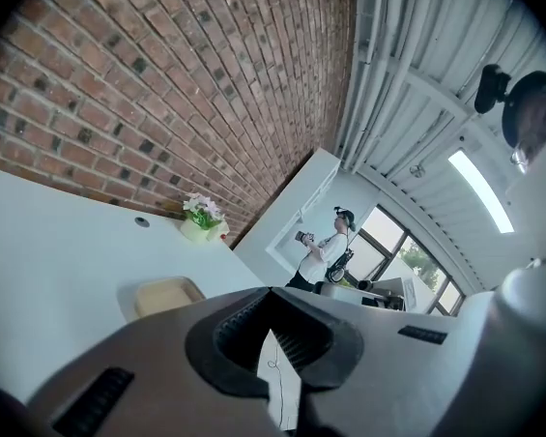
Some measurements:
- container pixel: (162, 298)
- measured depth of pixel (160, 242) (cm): 42
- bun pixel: Bun not visible
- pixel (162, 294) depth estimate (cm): 27
